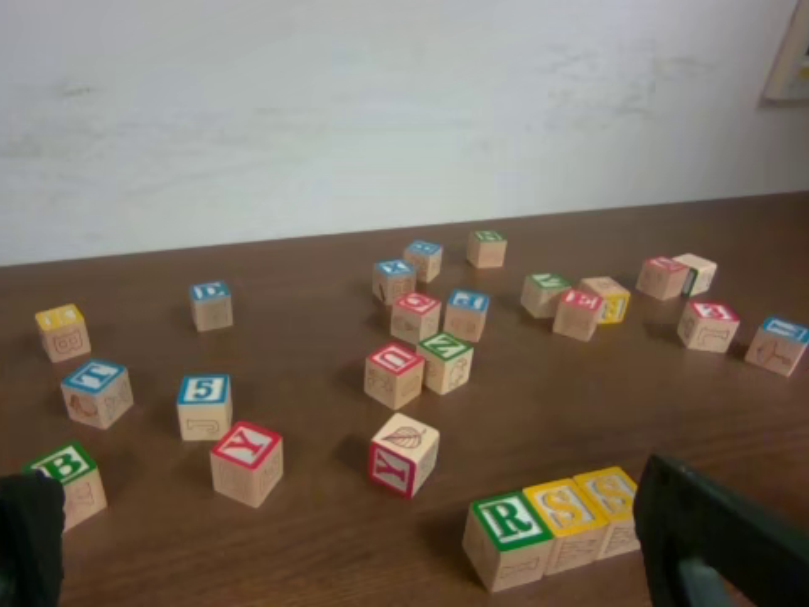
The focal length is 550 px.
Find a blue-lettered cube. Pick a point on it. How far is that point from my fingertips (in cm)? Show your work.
Where the fingertips would meet: pixel (327, 498), depth: about 9.5 cm
Blue-lettered cube: pixel (203, 403), depth: about 33.9 cm
Ahead = object depth - fingertip depth = 33.9 - 9.5 = 24.4 cm
Right of the fingertips: about -7.9 cm
Down from the fingertips: about 2.8 cm
Straight-line distance = sqrt(ahead^2 + right^2 + down^2) = sqrt(24.4^2 + (-7.9)^2 + 2.8^2) = 25.8 cm
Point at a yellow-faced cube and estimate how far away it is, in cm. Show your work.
Location: (607, 486)
Edge pixels: (601, 471), (627, 551)
Span in pixels = sqrt((627 - 601)^2 + (551 - 471)^2) = 84 px
Actual span: about 4.1 cm
Depth = focal length * actual span / span in pixels = 550 * 4.1 / 84 = 26.8 cm
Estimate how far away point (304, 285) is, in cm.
54.1
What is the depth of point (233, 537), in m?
0.290
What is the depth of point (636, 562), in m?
0.280
